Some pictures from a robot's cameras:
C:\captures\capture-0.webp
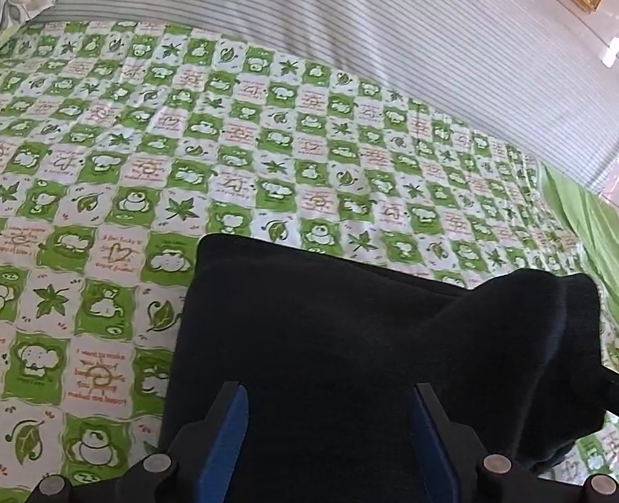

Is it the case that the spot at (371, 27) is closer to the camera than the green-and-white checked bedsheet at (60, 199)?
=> Nope
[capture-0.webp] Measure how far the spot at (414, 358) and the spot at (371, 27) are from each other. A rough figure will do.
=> Close to 510 millimetres.
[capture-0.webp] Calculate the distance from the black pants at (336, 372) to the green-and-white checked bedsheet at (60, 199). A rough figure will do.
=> It's about 257 millimetres.
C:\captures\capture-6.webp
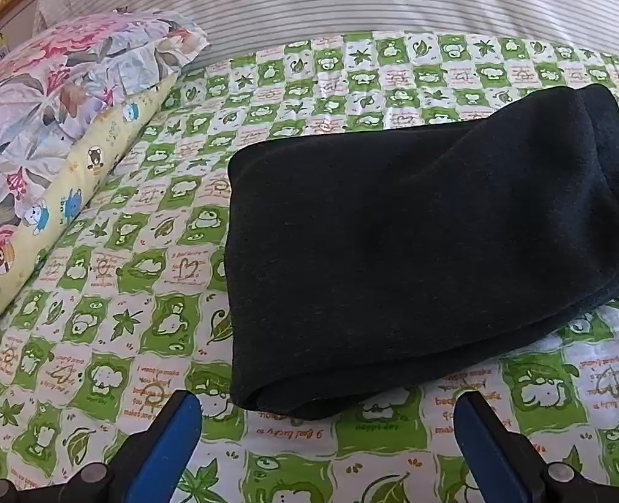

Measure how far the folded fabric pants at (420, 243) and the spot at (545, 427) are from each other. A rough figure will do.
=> About 103 millimetres.
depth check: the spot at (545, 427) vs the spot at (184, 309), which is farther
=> the spot at (184, 309)
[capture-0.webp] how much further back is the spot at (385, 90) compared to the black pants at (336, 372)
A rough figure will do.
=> It's 363 millimetres farther away.
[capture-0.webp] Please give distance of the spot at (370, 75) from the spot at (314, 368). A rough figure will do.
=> 510 millimetres
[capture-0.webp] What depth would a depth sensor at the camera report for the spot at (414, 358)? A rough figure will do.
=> Looks like 169 millimetres.
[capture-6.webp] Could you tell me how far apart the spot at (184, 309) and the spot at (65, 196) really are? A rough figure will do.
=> About 218 millimetres apart.
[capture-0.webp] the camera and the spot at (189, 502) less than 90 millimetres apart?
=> Yep
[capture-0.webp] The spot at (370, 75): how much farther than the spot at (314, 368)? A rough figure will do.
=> My estimate is 380 millimetres.
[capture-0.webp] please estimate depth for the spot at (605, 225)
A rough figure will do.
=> Looks like 613 millimetres.
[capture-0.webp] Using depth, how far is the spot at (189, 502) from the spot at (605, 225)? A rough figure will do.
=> About 853 millimetres, straight-line.
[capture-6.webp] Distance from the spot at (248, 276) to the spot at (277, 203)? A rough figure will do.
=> About 44 millimetres apart.
